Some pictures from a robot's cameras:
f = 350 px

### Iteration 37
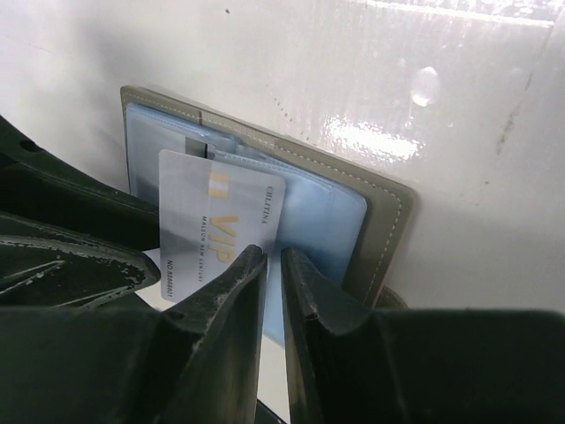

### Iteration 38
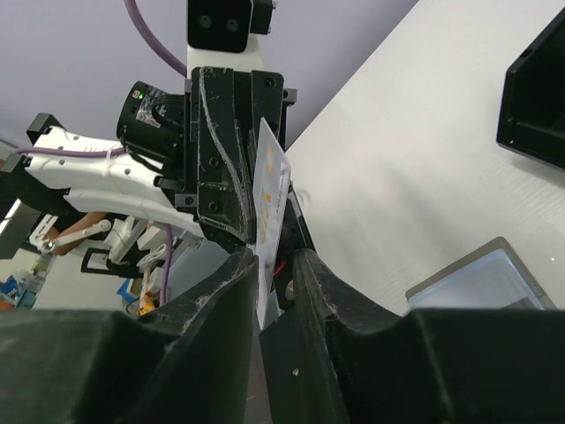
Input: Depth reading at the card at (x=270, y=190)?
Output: 144 mm.
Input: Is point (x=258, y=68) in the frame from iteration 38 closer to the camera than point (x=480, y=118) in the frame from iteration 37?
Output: No.
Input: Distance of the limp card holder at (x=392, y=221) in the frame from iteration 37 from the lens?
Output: 120 mm.
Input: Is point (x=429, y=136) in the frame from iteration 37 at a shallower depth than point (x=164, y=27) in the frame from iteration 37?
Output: Yes.
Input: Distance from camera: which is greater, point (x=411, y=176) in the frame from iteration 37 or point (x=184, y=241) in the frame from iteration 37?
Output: Point (x=184, y=241) in the frame from iteration 37.
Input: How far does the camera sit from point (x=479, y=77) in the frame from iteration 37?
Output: 93 mm.
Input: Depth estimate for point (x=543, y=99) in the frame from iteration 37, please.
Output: 86 mm.
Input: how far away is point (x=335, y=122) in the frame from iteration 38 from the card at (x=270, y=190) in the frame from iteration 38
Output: 482 mm.
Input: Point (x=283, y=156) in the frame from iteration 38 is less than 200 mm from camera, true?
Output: Yes.
